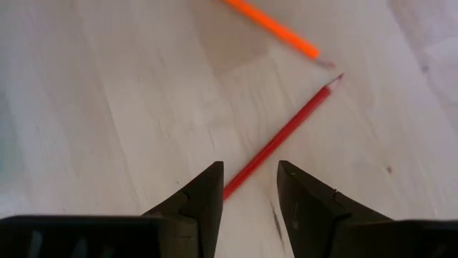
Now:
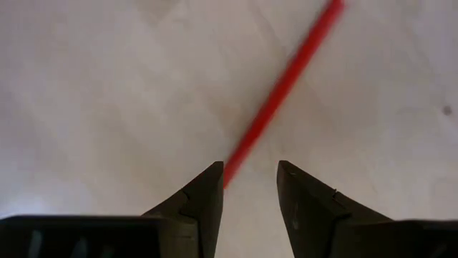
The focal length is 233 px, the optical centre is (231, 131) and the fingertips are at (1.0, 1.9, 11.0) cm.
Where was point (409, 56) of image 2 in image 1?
[366, 131]
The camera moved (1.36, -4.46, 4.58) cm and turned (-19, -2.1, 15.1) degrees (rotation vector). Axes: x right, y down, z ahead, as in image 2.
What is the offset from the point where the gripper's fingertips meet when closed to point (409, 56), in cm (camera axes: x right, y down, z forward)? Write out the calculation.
Match in image 1: (366, 131)
Lens distortion: small
With the camera's turn undone = (366, 131) rotated by (19, 2.1, -15.1) degrees = (374, 9)
Disparity in y = 9 - 56 = -47 px
Pixels from centre = 9 - 131 = -122 px
Depth = (focal length * move down - pixels from centre * move ahead) / disparity = (233 * (-4.46) - (-122) * 4.58) / (-47) = (-1039.18 - (-558.76)) / (-47) = -480.42 / (-47) = 10.2 cm
Right of the camera = (x - centre x) * depth / focal length = (409 - 231) * 10.2 / 233 = 7.8 cm
Down from the camera = (y - centre y) * depth / focal length = (56 - 131) * 10.2 / 233 = -3.3 cm
From the fingertips = (right, down, depth) - fingertips = (7.8, -3.3, 10.2) - (1.0, 1.9, 11.0) = (6.8, -5.2, -0.8) cm
Between the fingers? no
